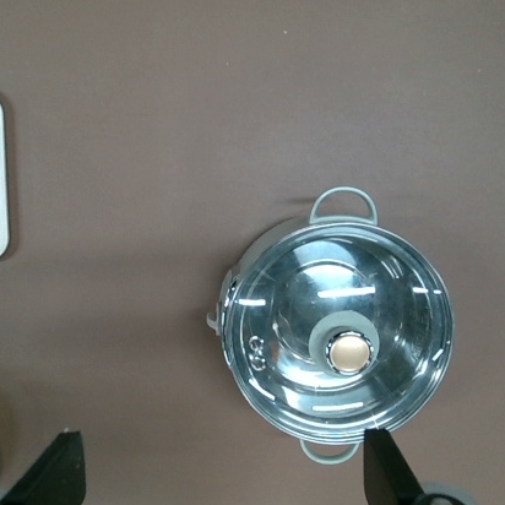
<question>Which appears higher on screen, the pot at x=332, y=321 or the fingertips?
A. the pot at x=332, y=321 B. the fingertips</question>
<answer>A</answer>
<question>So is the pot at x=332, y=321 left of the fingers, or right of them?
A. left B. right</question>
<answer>B</answer>
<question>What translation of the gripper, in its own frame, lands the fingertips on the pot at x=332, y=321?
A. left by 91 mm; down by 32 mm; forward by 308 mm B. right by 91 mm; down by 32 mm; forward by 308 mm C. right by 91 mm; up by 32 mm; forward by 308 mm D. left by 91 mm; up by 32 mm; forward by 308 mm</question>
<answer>B</answer>
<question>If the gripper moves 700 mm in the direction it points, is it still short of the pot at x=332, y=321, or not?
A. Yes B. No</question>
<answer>B</answer>
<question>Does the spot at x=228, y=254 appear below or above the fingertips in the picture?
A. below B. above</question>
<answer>B</answer>
